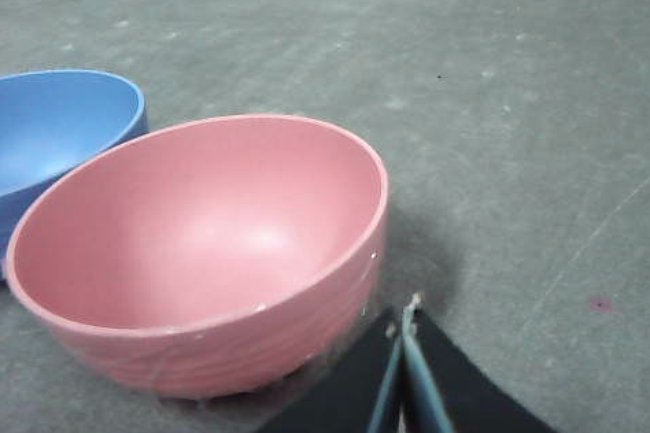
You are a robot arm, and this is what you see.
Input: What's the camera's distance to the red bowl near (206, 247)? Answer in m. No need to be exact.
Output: 0.32
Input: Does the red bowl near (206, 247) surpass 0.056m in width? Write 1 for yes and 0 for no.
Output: 1
